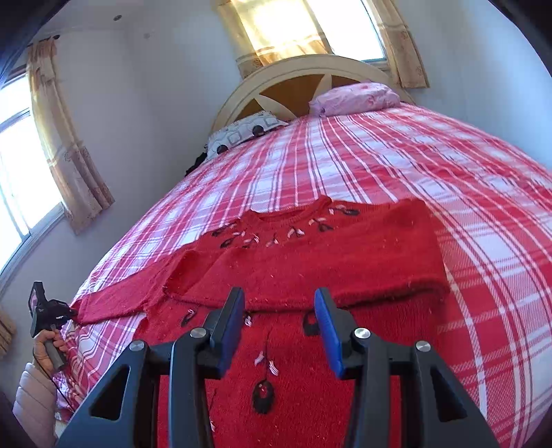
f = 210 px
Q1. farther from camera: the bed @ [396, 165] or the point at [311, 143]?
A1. The point at [311, 143].

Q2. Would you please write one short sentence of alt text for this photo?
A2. A red cloth is spread out on a bed with red and white patterned bedding, with dark gripper fingers in the foreground.

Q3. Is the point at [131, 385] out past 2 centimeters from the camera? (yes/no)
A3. Yes.

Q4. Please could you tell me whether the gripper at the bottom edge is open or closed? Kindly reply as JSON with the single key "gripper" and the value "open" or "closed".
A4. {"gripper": "open"}

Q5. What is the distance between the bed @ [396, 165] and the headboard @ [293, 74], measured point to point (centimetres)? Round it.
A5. 149 centimeters.

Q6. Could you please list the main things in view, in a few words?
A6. Bed, red cloth, pillows, headboard, windows, curtains, grippers

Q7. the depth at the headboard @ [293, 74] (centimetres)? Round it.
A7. 132 centimeters.

